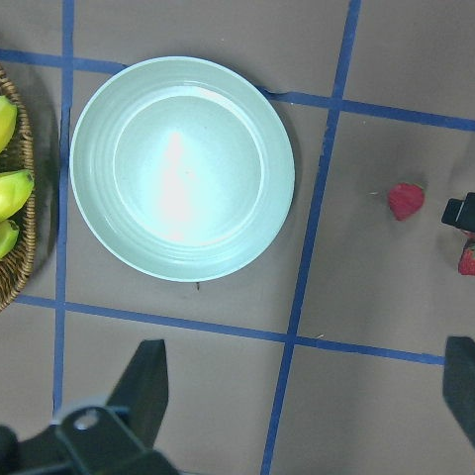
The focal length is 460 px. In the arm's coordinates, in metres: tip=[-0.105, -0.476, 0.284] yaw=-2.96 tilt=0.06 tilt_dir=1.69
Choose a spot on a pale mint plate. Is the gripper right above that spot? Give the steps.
Pale mint plate: at (182, 162)
Spot straight below the gripper: (291, 201)
Gap right in the image ~ -0.098 m
Gap up in the image ~ 0.033 m
Image right, in the arm's axes = (cos(yaw), sin(yaw)) = (cos(-2.96), sin(-2.96)) = (-0.984, -0.181)
Image up, in the arm's axes = (-sin(yaw), cos(yaw)) = (0.181, -0.984)
Move = gap right * image right + gap up * image up = -0.098 * (-0.984, -0.181) + 0.033 * (0.181, -0.984) = (0.102, -0.015) m
Target = tip + move = (-0.105, -0.476) + (0.102, -0.015) = (-0.003, -0.491) m
Length of the move = sqrt(0.102**2 + (-0.015)**2) = 0.103 m
Lined up (within 0.02 m)? 0.103 >= 0.02, so no
